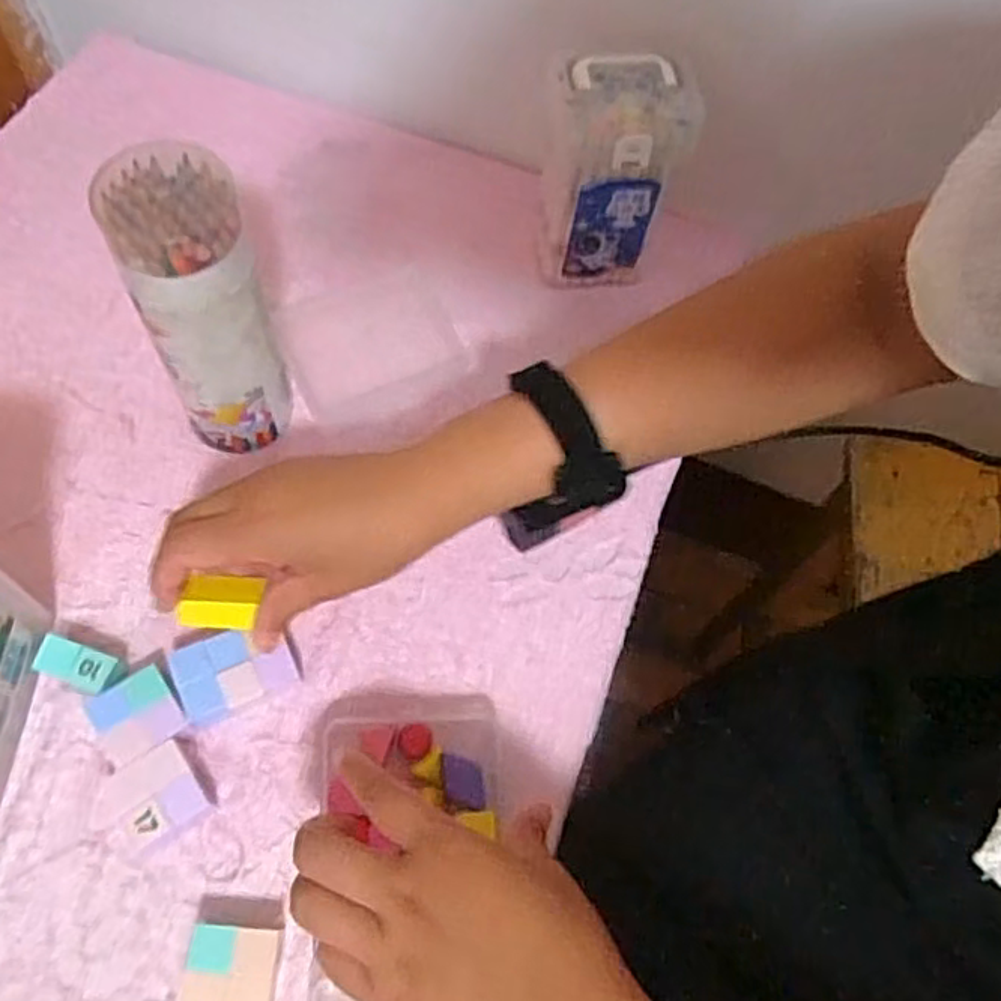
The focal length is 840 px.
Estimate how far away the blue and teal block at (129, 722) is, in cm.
44.9
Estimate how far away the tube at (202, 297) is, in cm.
46.8
